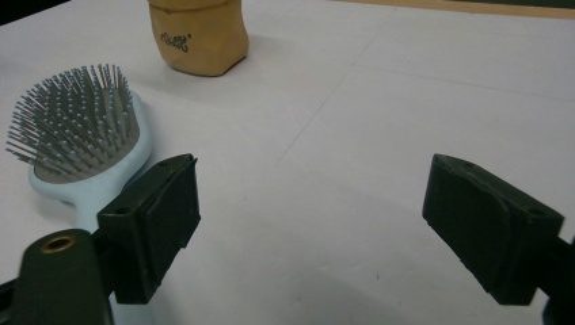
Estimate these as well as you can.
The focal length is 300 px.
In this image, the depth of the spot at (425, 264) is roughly 130 mm.
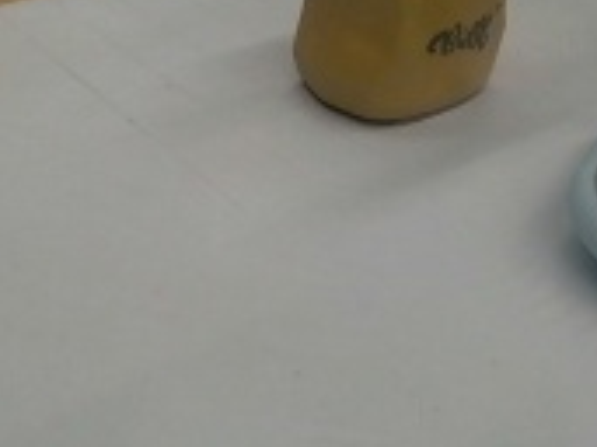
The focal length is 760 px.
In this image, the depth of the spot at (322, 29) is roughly 288 mm.
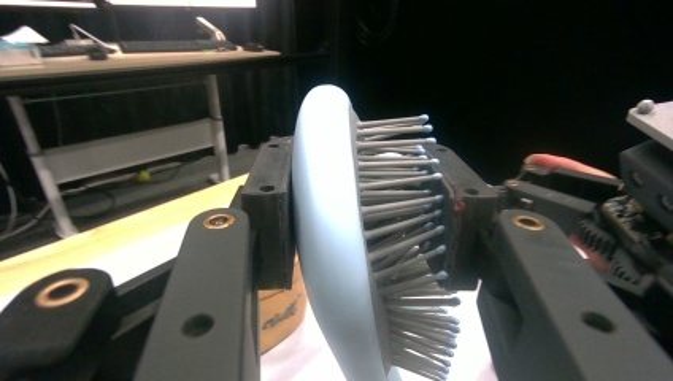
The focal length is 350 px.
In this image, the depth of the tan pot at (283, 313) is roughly 268 mm.
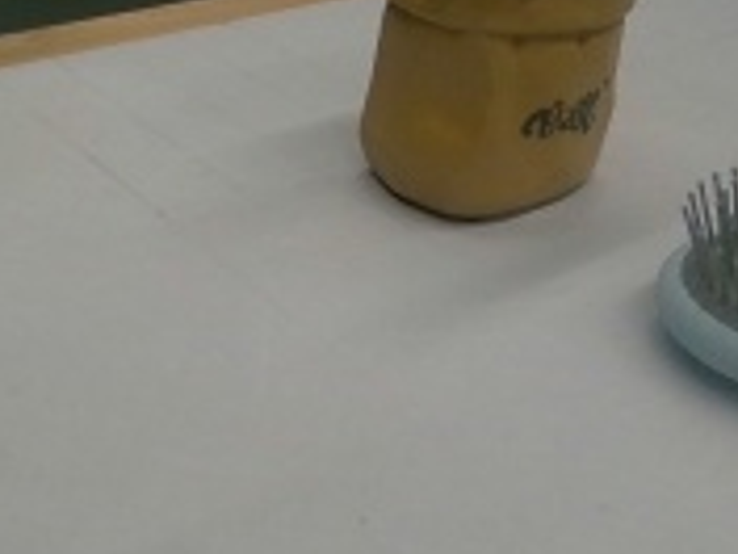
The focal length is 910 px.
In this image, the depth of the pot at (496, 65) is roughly 270 mm.
